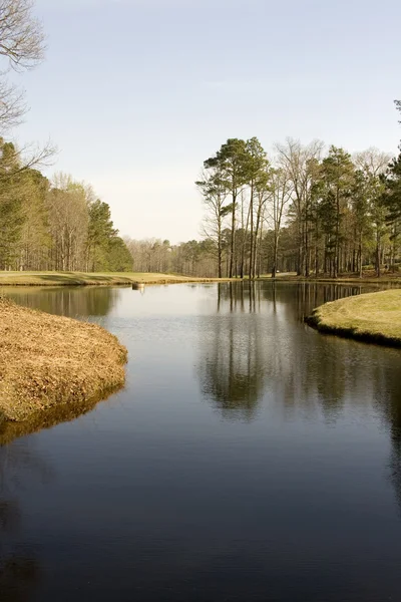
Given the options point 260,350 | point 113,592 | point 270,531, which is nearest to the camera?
point 113,592

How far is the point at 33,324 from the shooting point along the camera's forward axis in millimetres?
20797

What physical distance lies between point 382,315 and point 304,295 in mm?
21480

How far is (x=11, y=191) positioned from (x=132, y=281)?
138 feet

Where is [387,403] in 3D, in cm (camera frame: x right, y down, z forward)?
(498, 274, 1382)

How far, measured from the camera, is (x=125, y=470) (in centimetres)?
953

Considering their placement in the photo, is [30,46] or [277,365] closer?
[277,365]

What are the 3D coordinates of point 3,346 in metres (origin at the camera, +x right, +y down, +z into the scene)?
(-5.96, 1.38, 15.70)

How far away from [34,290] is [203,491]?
154 feet

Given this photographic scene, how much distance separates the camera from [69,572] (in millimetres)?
6395

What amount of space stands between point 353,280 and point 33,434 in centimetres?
6430

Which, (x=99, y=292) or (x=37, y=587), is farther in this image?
(x=99, y=292)

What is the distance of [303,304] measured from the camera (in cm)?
4153

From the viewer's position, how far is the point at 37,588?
6.09 metres

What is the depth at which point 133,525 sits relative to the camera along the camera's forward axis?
7.51 m

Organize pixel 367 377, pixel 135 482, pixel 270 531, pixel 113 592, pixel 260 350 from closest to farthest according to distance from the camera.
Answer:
pixel 113 592 → pixel 270 531 → pixel 135 482 → pixel 367 377 → pixel 260 350

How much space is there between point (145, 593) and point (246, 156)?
7286 cm

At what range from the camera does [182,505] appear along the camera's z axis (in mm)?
8078

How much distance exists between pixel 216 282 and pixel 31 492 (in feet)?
228

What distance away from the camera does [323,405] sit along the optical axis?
1370 centimetres

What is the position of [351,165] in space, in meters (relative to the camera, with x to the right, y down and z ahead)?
(22.36, -20.13, 76.88)

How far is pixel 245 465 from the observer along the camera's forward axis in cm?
968

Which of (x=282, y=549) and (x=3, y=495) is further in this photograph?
(x=3, y=495)
